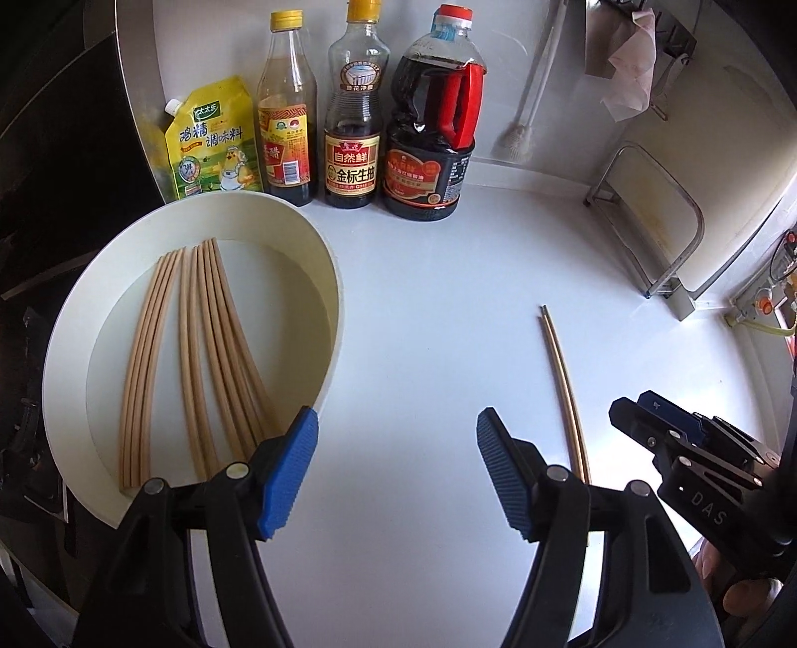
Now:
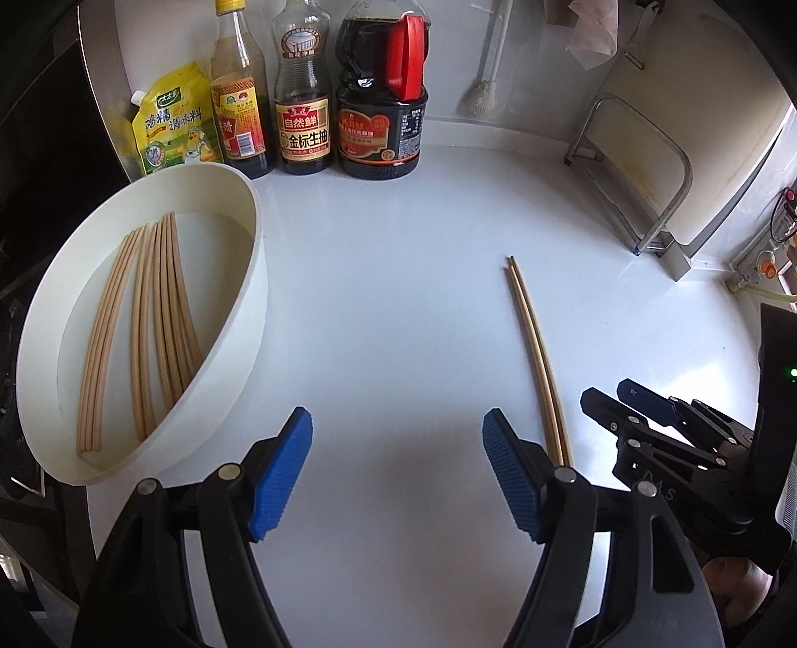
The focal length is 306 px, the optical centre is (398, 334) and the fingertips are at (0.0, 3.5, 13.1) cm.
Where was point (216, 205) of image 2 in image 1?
[265, 236]
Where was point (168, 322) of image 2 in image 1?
[224, 355]
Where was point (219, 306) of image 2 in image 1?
[279, 342]
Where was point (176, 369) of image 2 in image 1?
[239, 406]
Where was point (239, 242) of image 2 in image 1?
[294, 279]
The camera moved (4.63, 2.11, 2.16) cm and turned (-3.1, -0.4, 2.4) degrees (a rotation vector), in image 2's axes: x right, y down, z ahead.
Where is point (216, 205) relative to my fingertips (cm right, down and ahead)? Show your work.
Same point in image 1: (265, 236)
Lens distortion: too large to triangulate
Depth: about 24.0 cm
Right of the camera: about -17.7 cm
Down from the camera: about -12.6 cm
From the fingertips = (right, down, depth) - fingertips = (-17.7, -12.6, 24.0) - (0.0, 3.5, 13.1) = (-17.7, -16.1, 10.9) cm
Is that point where the fingertips would close? no
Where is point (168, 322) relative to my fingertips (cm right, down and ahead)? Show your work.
Same point in image 1: (224, 355)
Lens distortion: too large to triangulate
Depth: about 18.9 cm
Right of the camera: about -18.0 cm
Down from the camera: about -0.9 cm
From the fingertips = (right, down, depth) - fingertips = (-18.0, -0.9, 18.9) - (0.0, 3.5, 13.1) = (-18.0, -4.4, 5.8) cm
Is that point where the fingertips would close? no
